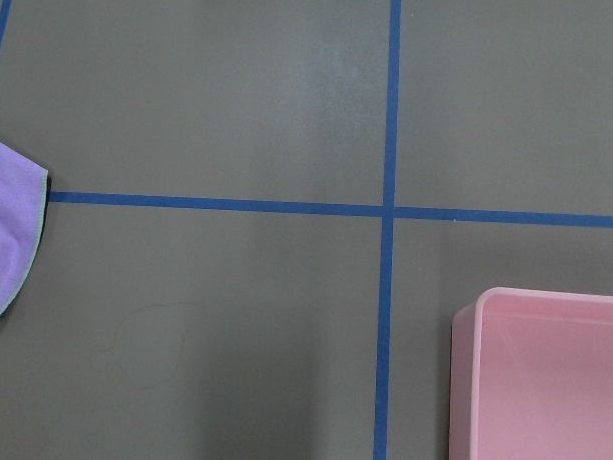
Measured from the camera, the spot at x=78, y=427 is 389 millimeters away.
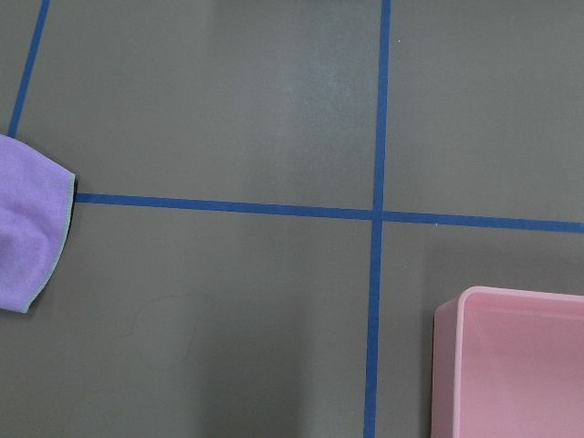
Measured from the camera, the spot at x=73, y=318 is 417 millimeters away.
